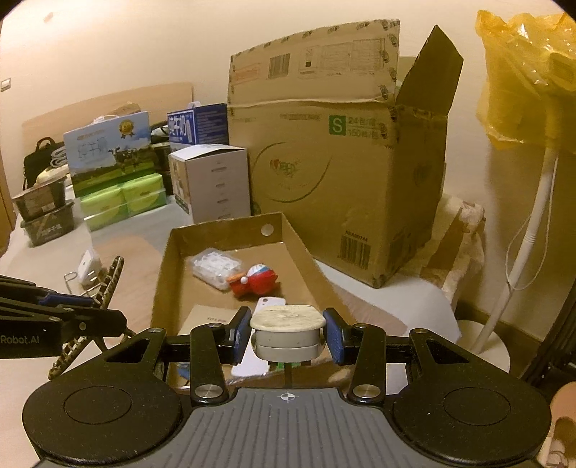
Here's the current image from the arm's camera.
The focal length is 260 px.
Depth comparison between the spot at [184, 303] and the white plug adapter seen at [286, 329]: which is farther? the spot at [184, 303]
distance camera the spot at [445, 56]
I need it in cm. 26.4 cm
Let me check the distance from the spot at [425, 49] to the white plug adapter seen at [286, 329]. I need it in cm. 34.2 cm
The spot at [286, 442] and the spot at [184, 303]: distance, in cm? 37.3 cm
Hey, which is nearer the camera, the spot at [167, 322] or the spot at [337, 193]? the spot at [167, 322]
